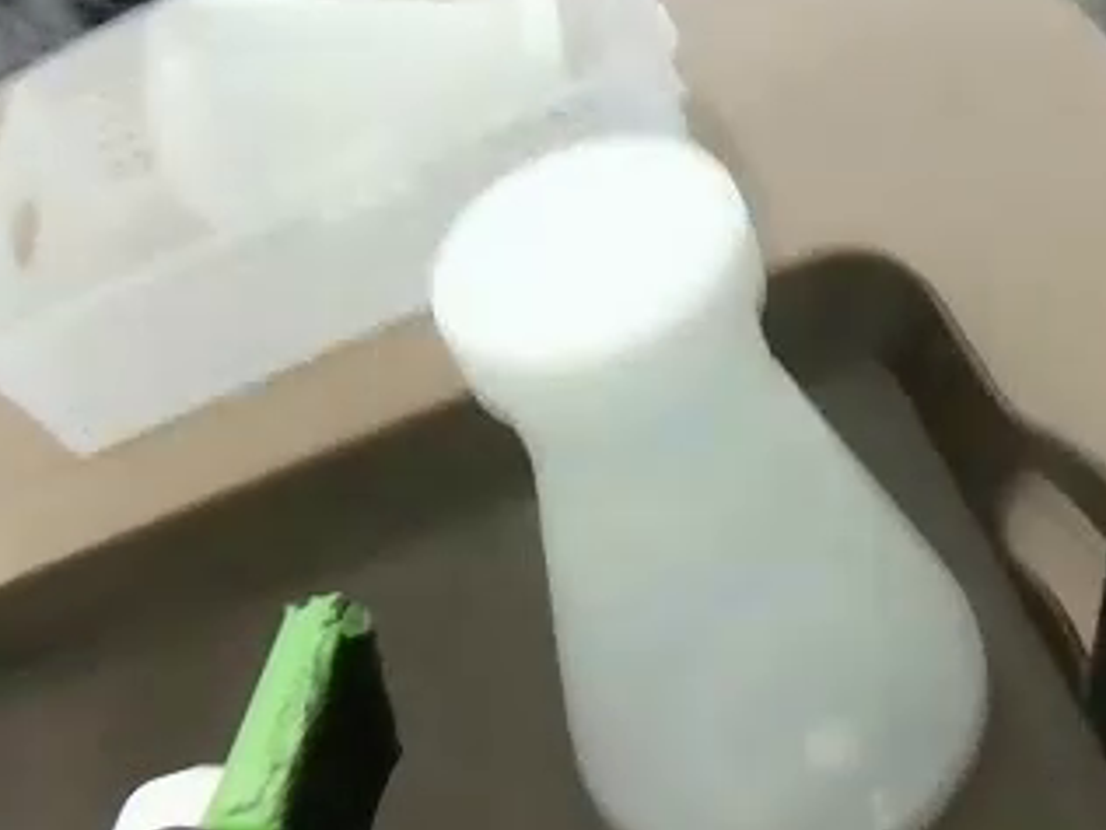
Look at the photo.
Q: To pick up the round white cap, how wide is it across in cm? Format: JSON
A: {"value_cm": 4.9}
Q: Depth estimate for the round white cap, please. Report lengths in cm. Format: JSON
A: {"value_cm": 18.5}
